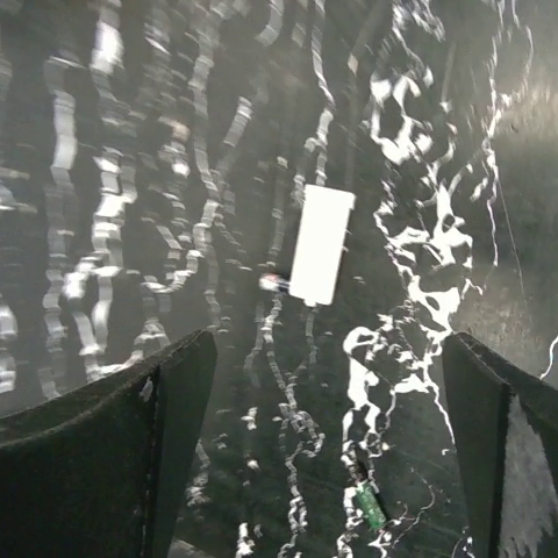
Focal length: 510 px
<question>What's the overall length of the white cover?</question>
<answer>roughly 2.6 inches</answer>
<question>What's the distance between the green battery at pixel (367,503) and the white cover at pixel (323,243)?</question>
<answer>roughly 6.4 inches</answer>
